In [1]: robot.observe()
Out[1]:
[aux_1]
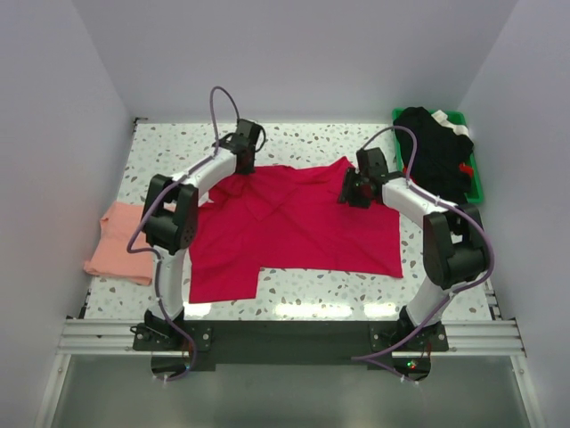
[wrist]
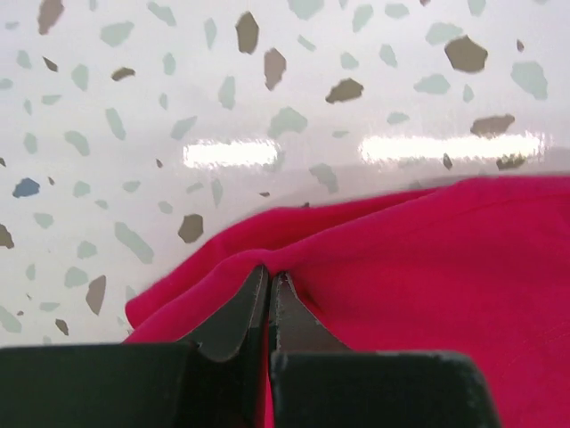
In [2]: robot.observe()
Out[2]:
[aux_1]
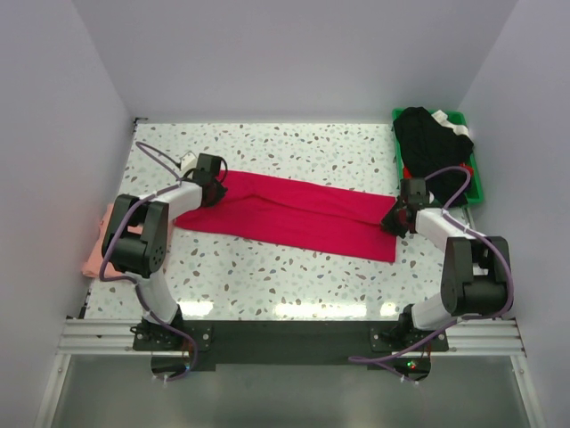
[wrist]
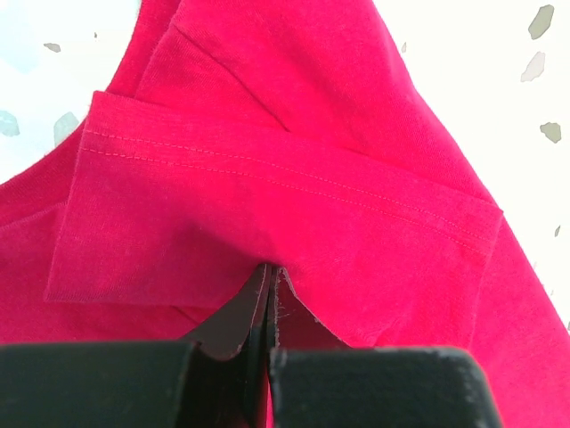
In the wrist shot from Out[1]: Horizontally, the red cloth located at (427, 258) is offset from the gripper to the right.
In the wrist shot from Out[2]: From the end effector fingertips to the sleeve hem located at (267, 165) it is 4.6 centimetres.
